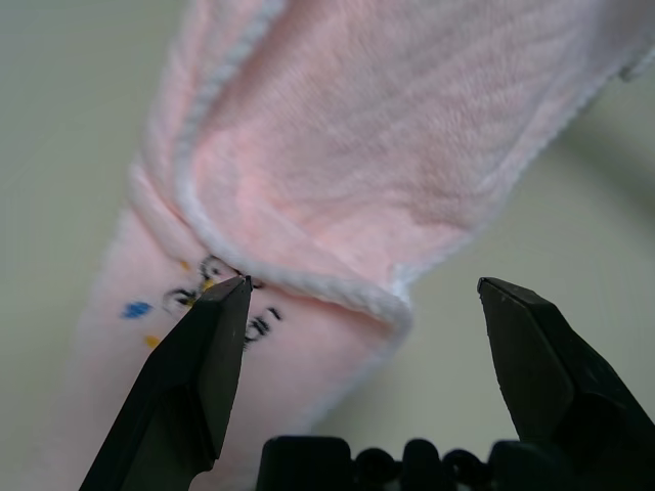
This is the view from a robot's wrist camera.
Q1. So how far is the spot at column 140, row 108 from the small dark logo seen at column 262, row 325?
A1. approximately 162 millimeters

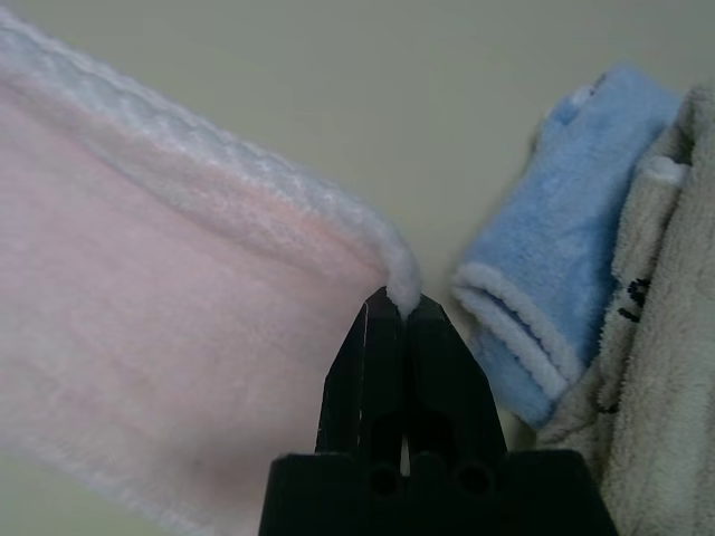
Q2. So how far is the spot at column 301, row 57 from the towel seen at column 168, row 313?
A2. approximately 126 millimeters

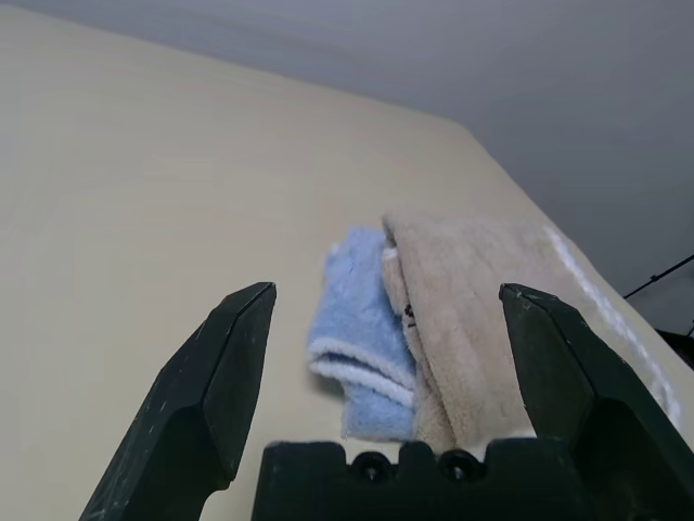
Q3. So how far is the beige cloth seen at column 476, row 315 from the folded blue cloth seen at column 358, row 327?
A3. approximately 63 millimeters

